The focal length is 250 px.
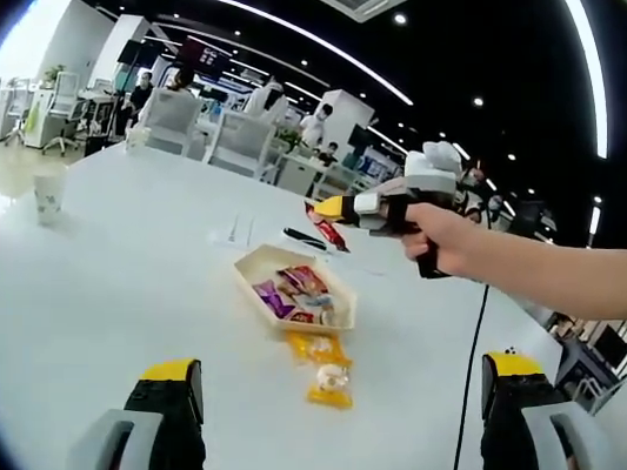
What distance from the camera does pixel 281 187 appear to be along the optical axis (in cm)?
294.8

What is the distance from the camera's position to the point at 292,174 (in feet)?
9.533

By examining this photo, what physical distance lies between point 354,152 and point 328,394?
402.9cm

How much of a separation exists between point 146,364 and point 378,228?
0.303 metres

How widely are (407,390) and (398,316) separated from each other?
20.8 cm

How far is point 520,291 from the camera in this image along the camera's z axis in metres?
0.188

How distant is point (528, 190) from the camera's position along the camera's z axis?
3.975m

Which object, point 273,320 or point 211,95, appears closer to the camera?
point 273,320

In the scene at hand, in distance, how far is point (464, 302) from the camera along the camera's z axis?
76.6cm

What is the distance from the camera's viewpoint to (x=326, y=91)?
5467mm

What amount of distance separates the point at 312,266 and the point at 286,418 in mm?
320

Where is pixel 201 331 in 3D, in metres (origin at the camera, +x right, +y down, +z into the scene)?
(-0.132, 0.110, 0.254)

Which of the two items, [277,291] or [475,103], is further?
[475,103]

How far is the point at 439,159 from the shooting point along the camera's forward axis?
26.6 centimetres

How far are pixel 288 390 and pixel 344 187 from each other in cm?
311.2

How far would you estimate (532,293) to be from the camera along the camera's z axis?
0.177 m

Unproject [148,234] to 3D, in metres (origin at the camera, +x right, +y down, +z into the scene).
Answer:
(-0.284, -0.004, 0.361)

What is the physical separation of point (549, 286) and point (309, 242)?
0.526m

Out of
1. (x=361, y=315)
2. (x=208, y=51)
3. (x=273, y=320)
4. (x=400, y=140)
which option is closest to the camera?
(x=273, y=320)

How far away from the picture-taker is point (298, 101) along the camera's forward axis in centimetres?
579.2

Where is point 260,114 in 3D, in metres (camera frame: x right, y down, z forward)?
(-0.489, -1.068, 2.003)

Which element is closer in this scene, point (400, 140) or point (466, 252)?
point (466, 252)

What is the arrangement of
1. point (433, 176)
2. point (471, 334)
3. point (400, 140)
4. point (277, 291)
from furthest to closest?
point (400, 140) → point (471, 334) → point (277, 291) → point (433, 176)
